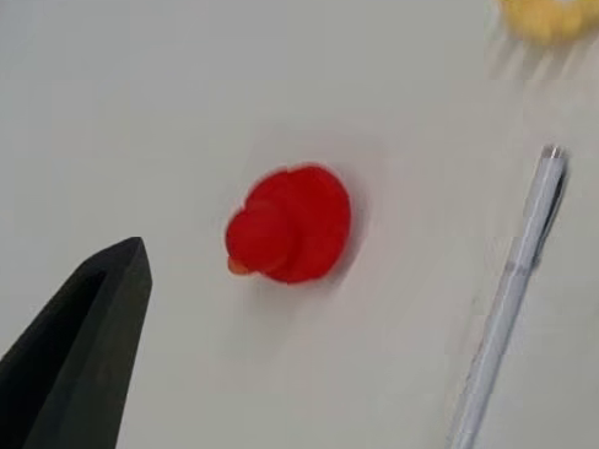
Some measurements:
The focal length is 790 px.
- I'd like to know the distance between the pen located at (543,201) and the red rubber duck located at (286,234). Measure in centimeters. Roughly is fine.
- 10 cm.
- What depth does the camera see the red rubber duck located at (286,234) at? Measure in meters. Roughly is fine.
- 0.30 m.
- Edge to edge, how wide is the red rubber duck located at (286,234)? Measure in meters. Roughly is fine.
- 0.05 m.
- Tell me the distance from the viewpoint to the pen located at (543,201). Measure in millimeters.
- 296 mm.
